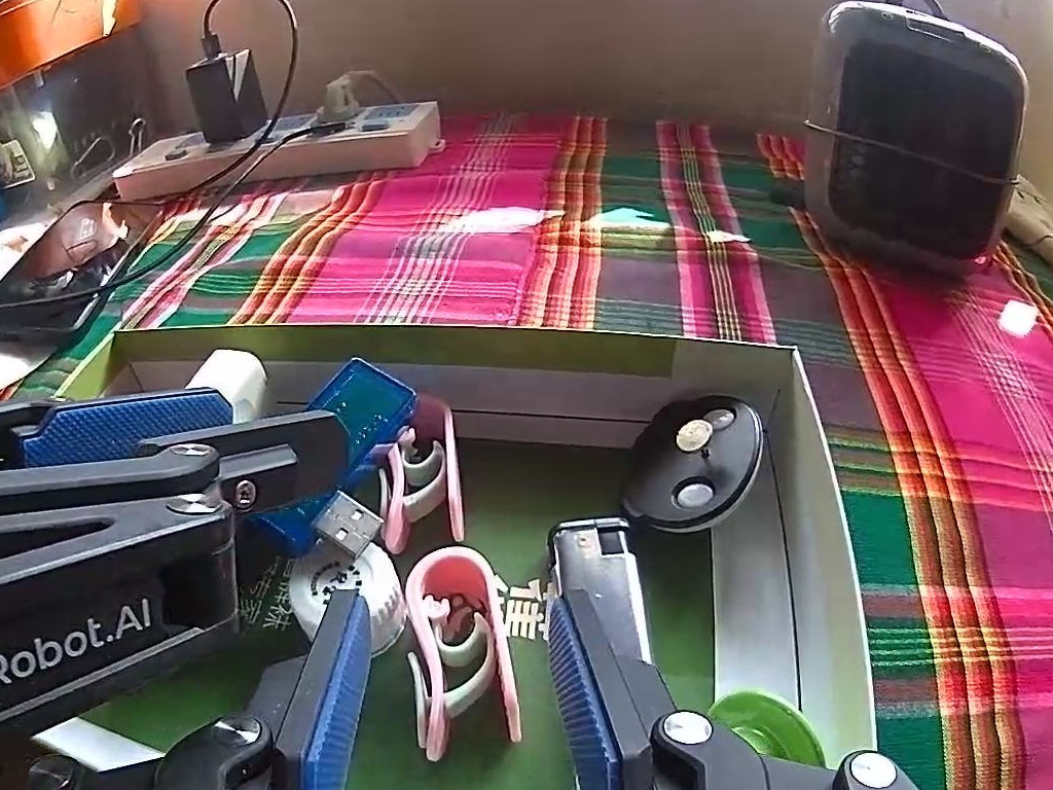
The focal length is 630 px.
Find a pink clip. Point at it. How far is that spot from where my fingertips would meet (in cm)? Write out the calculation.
Where the fingertips would meet: at (458, 625), depth: about 12.9 cm
Pink clip: at (403, 505), depth: about 17.0 cm
Forward = object depth - fingertip depth = 17.0 - 12.9 = 4.1 cm
Right of the fingertips: about -1.4 cm
Down from the fingertips: about -2.2 cm
Total distance = sqrt(forward^2 + right^2 + down^2) = sqrt(4.1^2 + (-1.4)^2 + (-2.2)^2) = 4.9 cm
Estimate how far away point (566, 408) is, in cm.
19.4
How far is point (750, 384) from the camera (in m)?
0.17
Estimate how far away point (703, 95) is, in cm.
41.1
